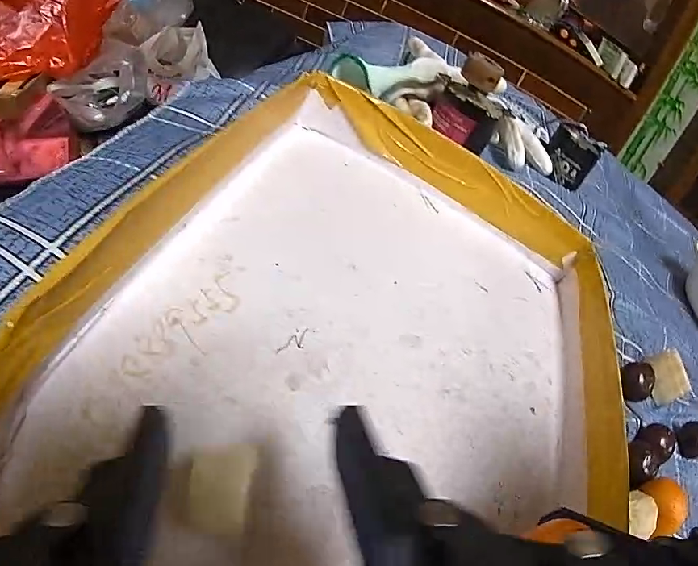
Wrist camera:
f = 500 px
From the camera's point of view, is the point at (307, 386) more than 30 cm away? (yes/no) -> no
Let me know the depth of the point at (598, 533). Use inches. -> 2.9 in
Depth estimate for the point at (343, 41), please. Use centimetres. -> 52.4 cm
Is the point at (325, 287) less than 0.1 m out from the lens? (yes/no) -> no
